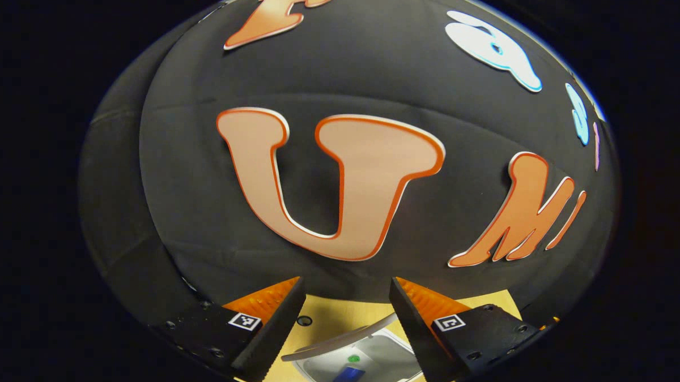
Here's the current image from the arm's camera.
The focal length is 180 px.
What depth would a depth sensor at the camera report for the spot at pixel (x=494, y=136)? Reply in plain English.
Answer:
It's about 18.5 cm away.
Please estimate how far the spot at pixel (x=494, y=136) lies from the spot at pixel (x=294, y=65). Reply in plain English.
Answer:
About 31.4 cm apart.
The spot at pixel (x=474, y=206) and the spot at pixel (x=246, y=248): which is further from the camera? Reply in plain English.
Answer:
The spot at pixel (x=246, y=248), by depth.
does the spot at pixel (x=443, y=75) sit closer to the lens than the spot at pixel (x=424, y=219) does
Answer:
Yes
